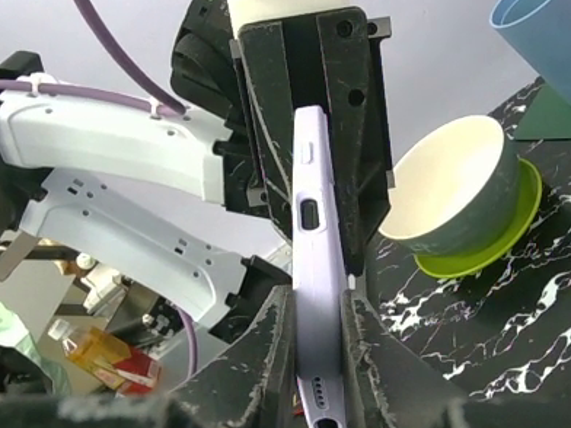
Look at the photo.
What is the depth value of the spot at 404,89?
0.751m or so.
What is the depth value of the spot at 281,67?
0.262m or so.
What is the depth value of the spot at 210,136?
0.411m or so.
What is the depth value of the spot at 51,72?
0.786m or so.
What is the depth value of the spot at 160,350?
1.029m or so.
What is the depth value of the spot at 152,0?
0.714m or so.
